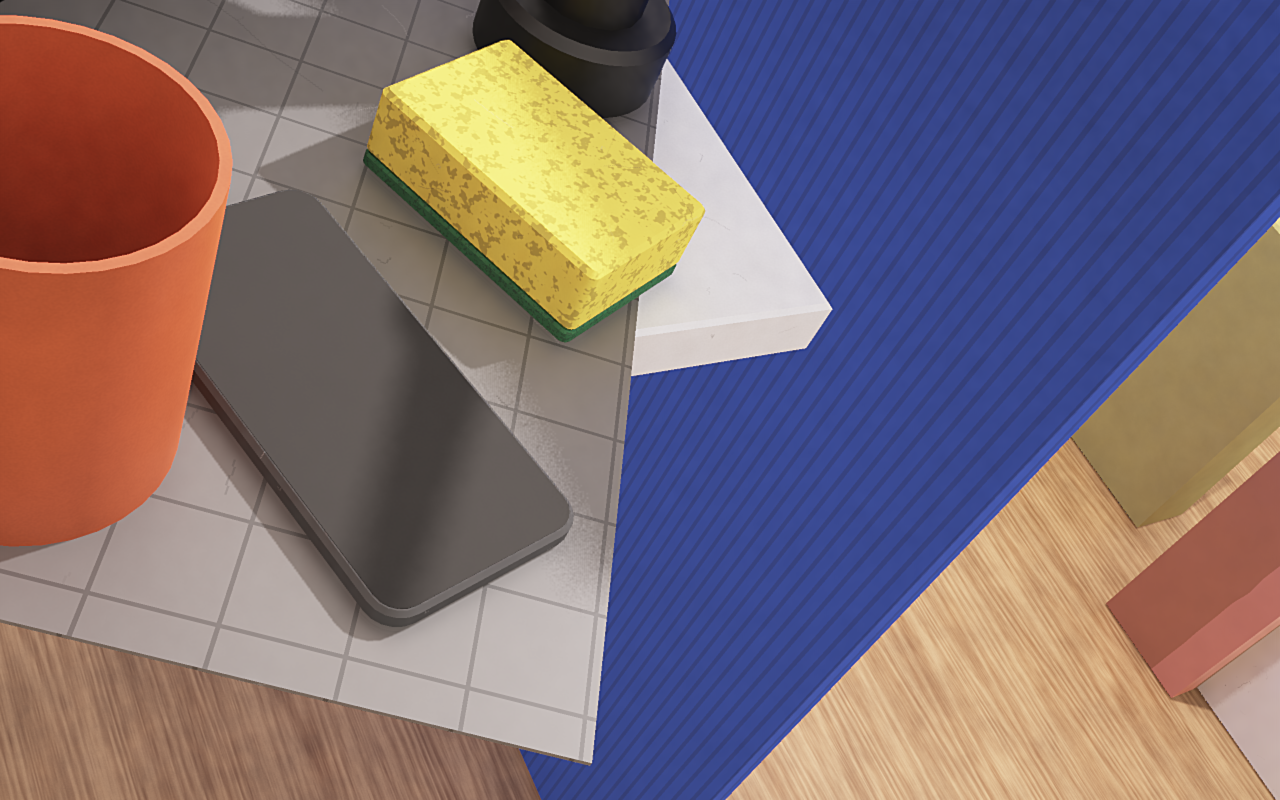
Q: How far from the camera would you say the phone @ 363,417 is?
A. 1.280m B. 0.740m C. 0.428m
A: C. 0.428m
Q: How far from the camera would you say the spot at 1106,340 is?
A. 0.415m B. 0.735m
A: B. 0.735m
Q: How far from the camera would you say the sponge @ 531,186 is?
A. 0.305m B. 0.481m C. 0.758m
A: B. 0.481m
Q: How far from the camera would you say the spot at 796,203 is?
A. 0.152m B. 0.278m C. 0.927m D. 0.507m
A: C. 0.927m
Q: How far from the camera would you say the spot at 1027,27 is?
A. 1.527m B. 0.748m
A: B. 0.748m
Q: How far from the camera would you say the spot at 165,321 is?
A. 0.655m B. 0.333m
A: B. 0.333m
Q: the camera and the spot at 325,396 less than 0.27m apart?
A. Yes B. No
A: B. No
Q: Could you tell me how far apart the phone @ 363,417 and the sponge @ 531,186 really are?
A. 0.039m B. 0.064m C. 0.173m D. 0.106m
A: D. 0.106m
